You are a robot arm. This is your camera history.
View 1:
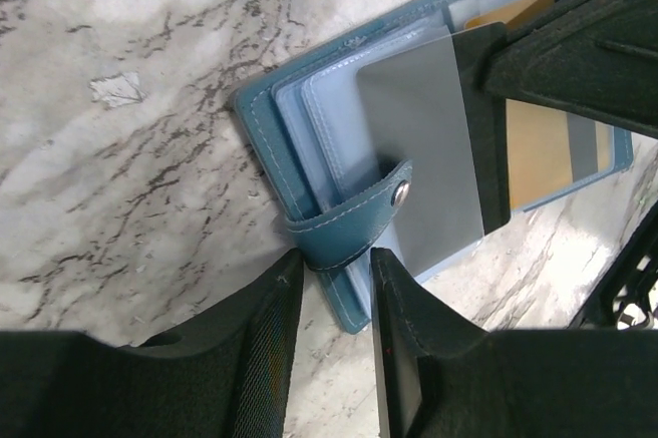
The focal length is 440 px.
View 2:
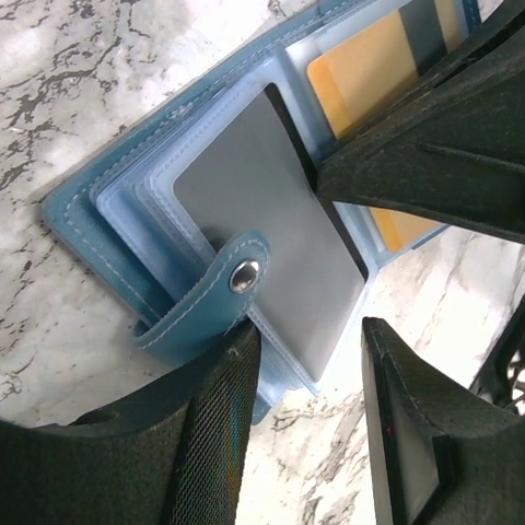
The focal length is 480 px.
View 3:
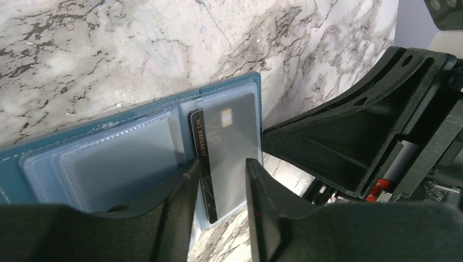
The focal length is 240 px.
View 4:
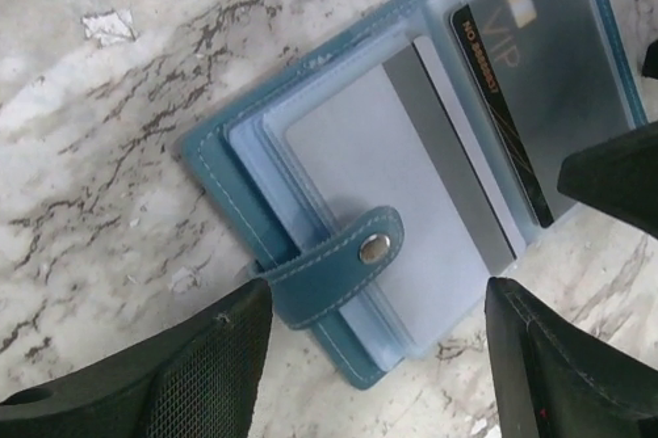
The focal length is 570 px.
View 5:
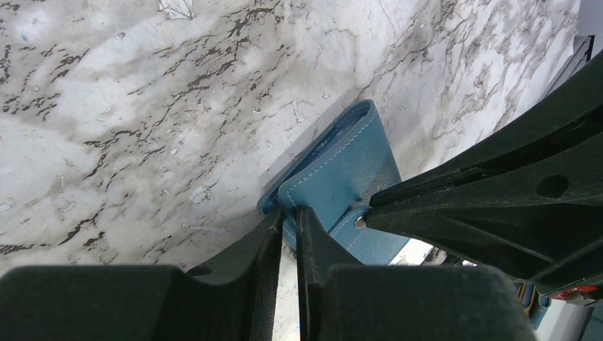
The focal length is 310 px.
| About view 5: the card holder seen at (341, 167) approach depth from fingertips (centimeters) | 1.7 |
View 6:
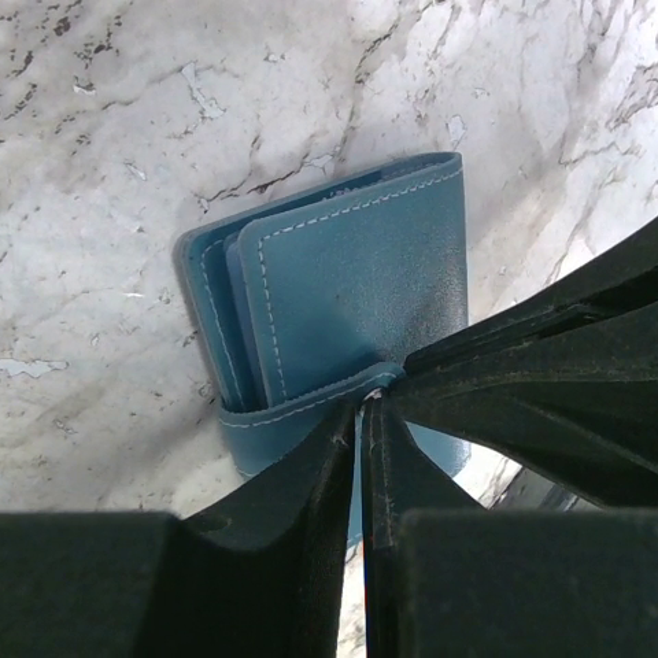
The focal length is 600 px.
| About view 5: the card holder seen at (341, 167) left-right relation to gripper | right |
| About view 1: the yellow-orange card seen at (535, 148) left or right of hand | right |
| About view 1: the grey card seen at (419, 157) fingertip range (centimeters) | 4.5 |
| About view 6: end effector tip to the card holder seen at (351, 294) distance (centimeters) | 2.9 |
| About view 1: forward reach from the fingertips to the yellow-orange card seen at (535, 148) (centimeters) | 4.6 |
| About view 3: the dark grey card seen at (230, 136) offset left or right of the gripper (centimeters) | 0.5 to the right |
